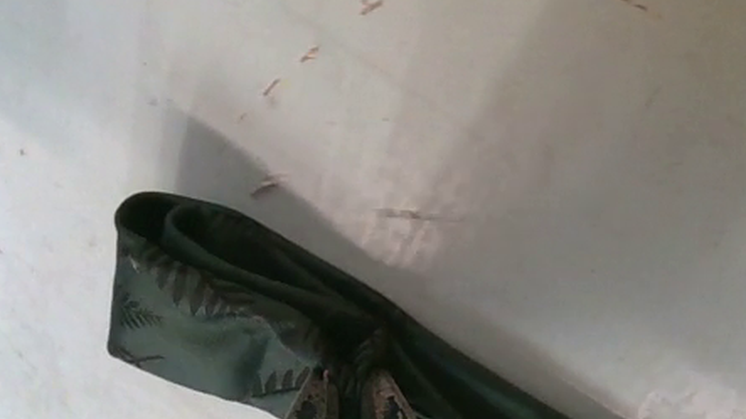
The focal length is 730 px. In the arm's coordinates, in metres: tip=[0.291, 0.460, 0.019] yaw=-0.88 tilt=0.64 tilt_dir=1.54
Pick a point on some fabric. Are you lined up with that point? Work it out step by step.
Fabric: pixel (241, 318)
Spot straight below the gripper: (375, 358)
Gap right in the image: about -0.018 m
Gap up in the image: about 0.015 m
Image right, in the arm's axes = (cos(yaw), sin(yaw)) = (cos(-0.88), sin(-0.88)) = (0.637, -0.771)
Image up, in the arm's axes = (-sin(yaw), cos(yaw)) = (0.771, 0.637)
Move = gap right * image right + gap up * image up = -0.018 * (0.637, -0.771) + 0.015 * (0.771, 0.637) = (0.000, 0.023) m
New position = tip + move = (0.291, 0.460) + (0.000, 0.023) = (0.291, 0.483) m
Length of the move = sqrt(0.000^2 + 0.023^2) = 0.023 m
Lined up (within 0.02 m)? 0.023 >= 0.02, so no
